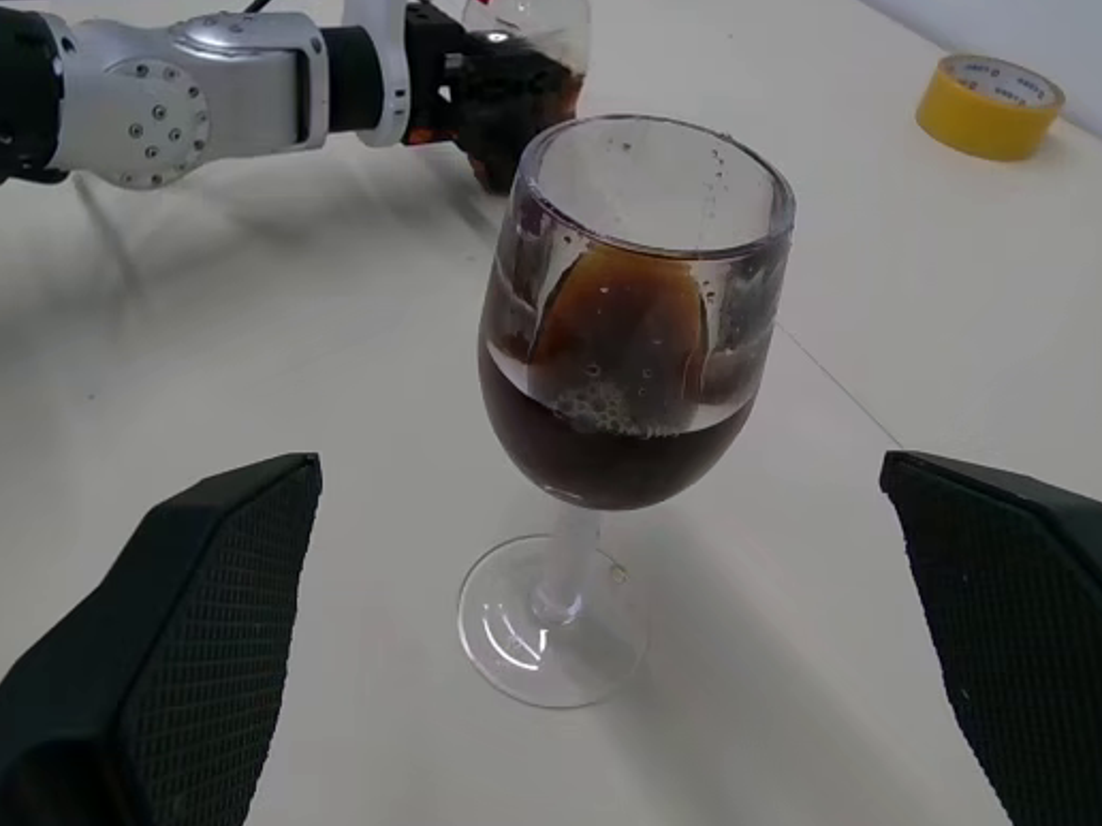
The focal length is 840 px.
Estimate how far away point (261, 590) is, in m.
0.08
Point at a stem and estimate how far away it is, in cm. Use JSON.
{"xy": [558, 600], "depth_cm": 29.0}
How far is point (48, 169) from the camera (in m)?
0.34
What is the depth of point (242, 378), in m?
0.36
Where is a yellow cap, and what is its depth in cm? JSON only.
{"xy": [989, 109], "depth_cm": 55.7}
